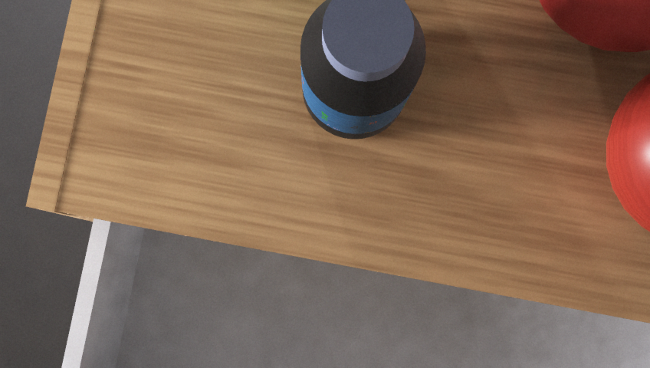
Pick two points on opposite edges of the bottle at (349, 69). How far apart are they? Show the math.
Real span ≈ 4.3 cm
Endpoints: (301, 69), (422, 69)
Apparent span = 422 - 301 = 121 px
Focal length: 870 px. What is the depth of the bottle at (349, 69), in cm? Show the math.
Depth = focal length * real span / apparent span = 870 * 4.3 / 121 = 30.9 cm
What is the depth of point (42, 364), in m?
0.941
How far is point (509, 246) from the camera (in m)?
0.368
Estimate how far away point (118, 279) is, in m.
0.439
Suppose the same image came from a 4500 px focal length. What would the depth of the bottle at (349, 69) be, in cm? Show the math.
Depth = focal length * real span / apparent span = 4500 * 4.3 / 121 = 159.9 cm
